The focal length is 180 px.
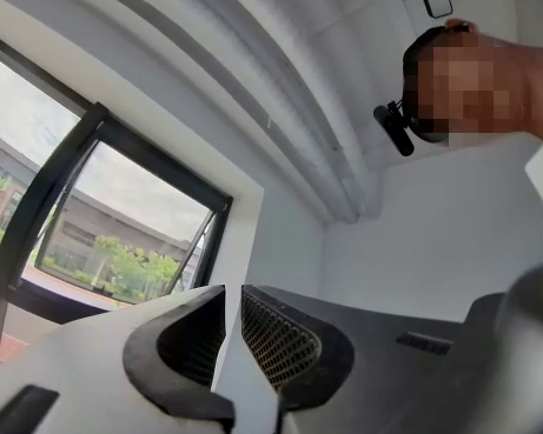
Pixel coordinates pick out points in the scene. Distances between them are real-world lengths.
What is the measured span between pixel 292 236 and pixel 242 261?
470 millimetres

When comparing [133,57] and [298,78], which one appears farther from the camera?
[298,78]

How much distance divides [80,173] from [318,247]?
5.809 ft

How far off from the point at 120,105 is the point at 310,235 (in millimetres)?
1490

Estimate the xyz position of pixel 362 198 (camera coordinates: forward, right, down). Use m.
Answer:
(1.326, 0.691, -0.133)

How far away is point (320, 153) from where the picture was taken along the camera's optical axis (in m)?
0.977

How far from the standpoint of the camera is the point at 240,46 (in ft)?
1.598

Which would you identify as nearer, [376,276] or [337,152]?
[376,276]

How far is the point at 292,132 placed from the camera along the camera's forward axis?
0.840 metres

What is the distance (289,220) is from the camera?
119.1 centimetres

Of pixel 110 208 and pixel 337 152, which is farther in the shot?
pixel 337 152

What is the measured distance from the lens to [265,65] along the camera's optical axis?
0.585 m

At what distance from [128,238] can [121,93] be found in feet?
2.431

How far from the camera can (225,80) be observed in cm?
64.4

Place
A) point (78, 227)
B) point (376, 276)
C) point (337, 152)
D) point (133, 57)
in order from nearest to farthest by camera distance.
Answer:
1. point (133, 57)
2. point (78, 227)
3. point (376, 276)
4. point (337, 152)

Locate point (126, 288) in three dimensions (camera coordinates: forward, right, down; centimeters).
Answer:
(77.4, -80.0, 44.0)

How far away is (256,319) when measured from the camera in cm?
9.4

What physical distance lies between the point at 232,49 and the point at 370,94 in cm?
187.5

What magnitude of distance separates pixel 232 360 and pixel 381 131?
2.538 meters

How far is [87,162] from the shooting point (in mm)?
550

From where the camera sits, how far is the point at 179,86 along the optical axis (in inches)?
22.88

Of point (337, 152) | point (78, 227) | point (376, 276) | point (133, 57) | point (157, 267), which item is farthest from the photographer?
point (337, 152)

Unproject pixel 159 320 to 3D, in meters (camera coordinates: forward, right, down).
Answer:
(0.059, -0.044, 0.045)
